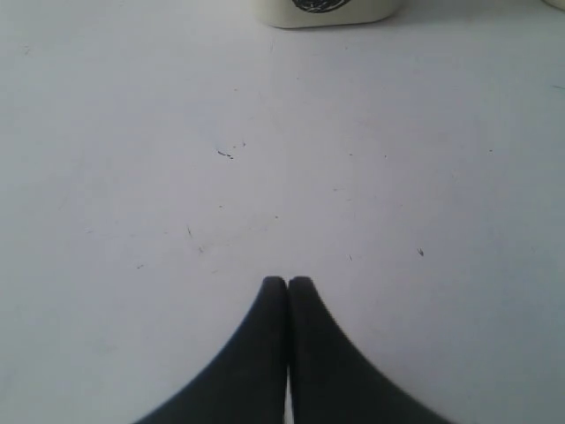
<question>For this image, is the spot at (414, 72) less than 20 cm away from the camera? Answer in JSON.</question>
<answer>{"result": false}</answer>
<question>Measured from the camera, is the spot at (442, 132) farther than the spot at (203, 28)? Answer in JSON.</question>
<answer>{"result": false}</answer>
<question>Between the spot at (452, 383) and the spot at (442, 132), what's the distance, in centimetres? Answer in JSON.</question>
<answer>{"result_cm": 18.2}</answer>
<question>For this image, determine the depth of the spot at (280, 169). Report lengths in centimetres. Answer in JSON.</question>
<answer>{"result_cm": 31.0}</answer>
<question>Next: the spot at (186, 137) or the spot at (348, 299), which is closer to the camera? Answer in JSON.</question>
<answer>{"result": "spot at (348, 299)"}</answer>
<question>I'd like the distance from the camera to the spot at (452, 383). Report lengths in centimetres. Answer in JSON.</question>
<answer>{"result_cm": 21.8}</answer>
